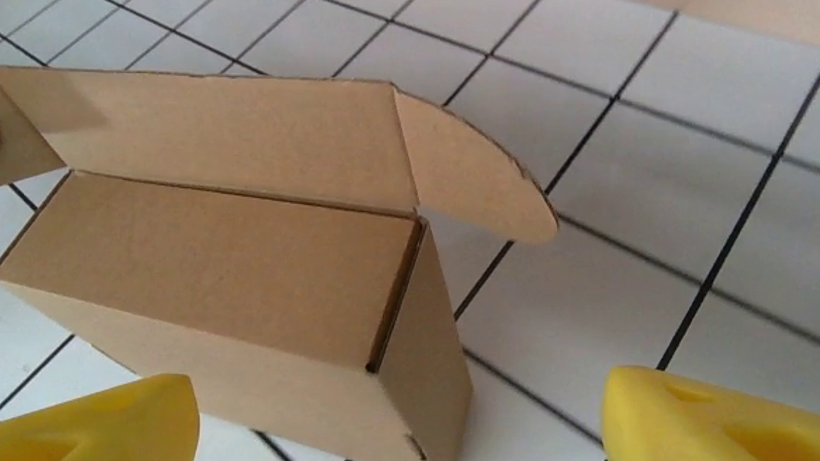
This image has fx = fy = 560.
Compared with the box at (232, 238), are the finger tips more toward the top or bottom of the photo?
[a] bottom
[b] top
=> [a] bottom
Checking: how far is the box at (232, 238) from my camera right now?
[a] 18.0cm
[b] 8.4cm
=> [a] 18.0cm
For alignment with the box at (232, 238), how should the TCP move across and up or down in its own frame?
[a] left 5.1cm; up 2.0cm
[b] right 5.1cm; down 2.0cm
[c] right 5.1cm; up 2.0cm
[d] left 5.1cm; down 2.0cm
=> [d] left 5.1cm; down 2.0cm
